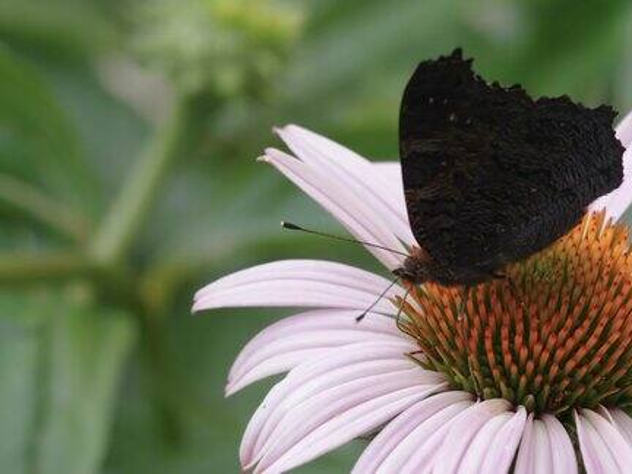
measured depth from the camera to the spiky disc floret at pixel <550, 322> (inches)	9.8
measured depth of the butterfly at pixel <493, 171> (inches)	9.9
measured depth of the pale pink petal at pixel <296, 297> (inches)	9.8
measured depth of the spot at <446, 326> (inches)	9.9
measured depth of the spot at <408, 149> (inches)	9.7
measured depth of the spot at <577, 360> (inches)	9.6
